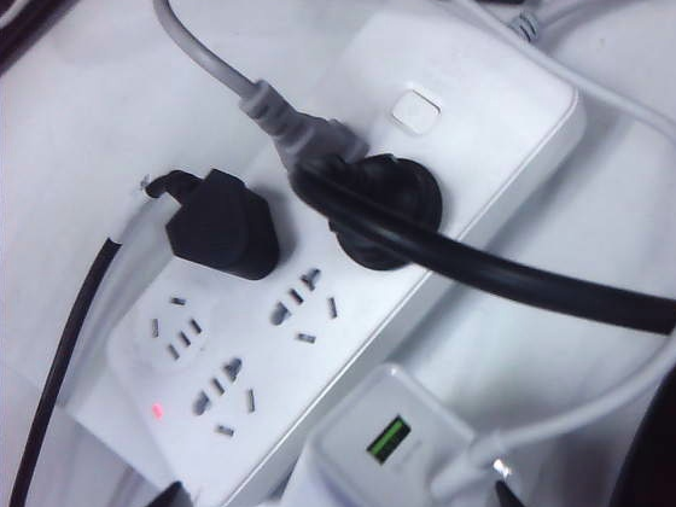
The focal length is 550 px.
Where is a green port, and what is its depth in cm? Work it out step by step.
Pixel: (388, 442)
Endpoints: (373, 457), (405, 422)
Span in the image = sqrt((405 - 373)^2 + (457 - 422)^2) = 47 px
True span ≈ 1.1 cm
Distance = focal length * true span / span in the image = 550 * 1.1 / 47 = 12.9 cm
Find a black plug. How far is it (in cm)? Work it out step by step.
Pixel: (221, 228)
Endpoints: (199, 264), (227, 174)
Span in the image = sqrt((227 - 199)^2 + (264 - 174)^2) = 94 px
True span ≈ 3.4 cm
Distance = focal length * true span / span in the image = 550 * 3.4 / 94 = 19.9 cm
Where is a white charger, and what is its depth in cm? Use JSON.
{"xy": [357, 506], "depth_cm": 11.8}
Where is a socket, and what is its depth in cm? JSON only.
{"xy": [438, 95], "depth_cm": 19.1}
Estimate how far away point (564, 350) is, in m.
0.182
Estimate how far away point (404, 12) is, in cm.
20.8
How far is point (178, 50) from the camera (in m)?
0.305
